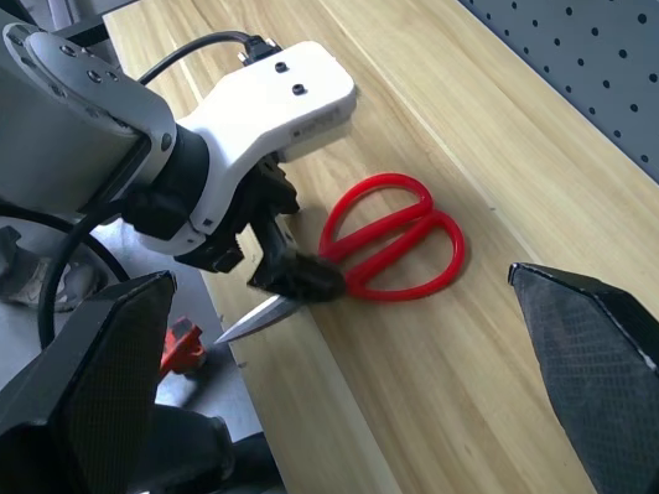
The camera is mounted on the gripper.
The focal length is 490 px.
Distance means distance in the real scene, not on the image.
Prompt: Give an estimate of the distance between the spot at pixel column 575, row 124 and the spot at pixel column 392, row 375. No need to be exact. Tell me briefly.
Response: Around 22 cm, point to point.

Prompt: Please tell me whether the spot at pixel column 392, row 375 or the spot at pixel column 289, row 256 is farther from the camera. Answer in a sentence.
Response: The spot at pixel column 392, row 375 is further.

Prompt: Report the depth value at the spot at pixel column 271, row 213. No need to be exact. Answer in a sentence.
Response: Its depth is about 24 cm.

